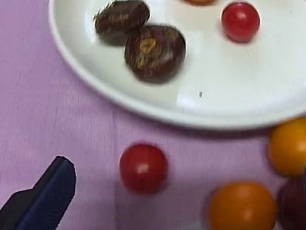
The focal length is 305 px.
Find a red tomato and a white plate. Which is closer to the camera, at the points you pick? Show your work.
Red tomato: at (142, 167), depth ≈ 16.0 cm
White plate: at (293, 69), depth ≈ 22.9 cm
Comparison: 16.0 < 22.9
Answer: red tomato
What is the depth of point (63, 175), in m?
0.098
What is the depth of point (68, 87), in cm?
20.9
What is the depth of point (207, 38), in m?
0.241
